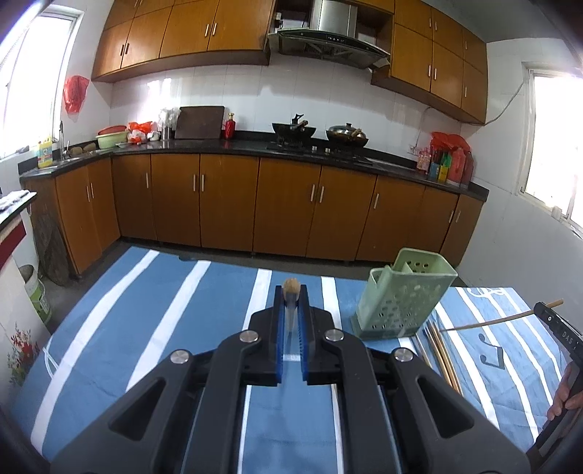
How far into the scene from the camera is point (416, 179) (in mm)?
1365

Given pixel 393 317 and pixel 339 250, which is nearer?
pixel 393 317

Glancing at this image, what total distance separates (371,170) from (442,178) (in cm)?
94.6

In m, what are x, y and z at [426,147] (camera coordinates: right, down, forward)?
(1.305, -0.864, 1.740)

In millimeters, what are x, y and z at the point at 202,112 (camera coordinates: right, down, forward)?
(-735, -1046, 1557)

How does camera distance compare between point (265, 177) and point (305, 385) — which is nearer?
point (305, 385)

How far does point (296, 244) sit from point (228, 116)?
121.2cm

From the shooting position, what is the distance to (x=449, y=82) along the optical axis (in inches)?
45.51

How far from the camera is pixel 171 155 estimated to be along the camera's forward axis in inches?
48.29

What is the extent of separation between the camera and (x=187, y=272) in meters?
0.41

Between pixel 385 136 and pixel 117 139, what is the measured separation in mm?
2389

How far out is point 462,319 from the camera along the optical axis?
0.38 m

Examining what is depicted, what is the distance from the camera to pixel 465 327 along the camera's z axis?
34.8 centimetres

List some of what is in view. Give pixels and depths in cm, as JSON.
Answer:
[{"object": "blue striped tablecloth", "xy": [145, 309], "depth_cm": 30.4}, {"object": "green perforated holder", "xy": [401, 303], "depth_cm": 28.8}]

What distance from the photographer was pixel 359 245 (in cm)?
159.7

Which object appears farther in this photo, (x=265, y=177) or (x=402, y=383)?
(x=265, y=177)

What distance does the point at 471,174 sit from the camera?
1.55 meters

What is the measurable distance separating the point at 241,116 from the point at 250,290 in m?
1.70
